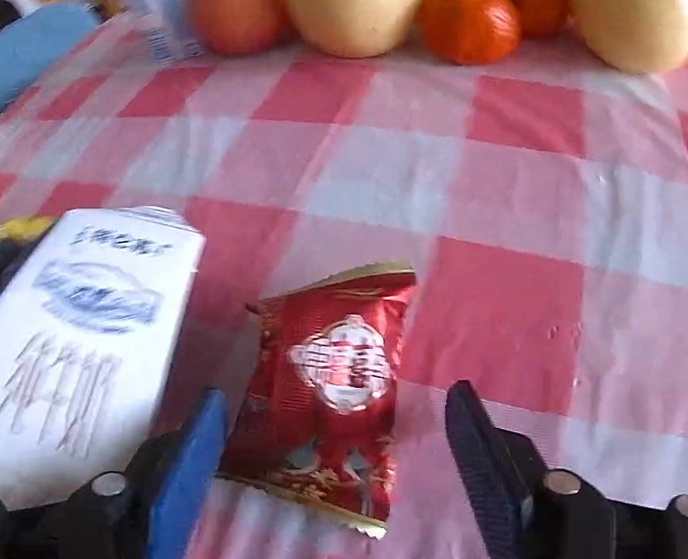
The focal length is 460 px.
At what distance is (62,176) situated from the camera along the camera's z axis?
241mm

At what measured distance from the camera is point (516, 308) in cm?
14.7

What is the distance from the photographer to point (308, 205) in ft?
0.617

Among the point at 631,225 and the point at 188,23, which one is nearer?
the point at 631,225

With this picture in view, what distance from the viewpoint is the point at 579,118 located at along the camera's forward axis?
192 millimetres

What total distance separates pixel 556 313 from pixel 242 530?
0.122 metres

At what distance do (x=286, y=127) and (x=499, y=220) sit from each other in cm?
11.6

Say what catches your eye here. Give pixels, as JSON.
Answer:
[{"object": "milk carton", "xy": [71, 357]}]

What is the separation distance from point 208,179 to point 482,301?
137 mm

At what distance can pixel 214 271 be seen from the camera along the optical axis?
0.177m

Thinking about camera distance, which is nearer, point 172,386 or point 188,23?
point 172,386

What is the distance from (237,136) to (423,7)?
0.122m

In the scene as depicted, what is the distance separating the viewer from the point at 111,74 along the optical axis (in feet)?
1.030

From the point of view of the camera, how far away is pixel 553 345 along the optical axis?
136mm

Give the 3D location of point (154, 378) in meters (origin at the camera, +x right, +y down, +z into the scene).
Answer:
(-0.051, 0.027, 0.114)

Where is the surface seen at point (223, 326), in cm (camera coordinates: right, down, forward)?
(-4.3, 1.7, 16.2)

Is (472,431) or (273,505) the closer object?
(472,431)

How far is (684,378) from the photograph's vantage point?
12.0 cm
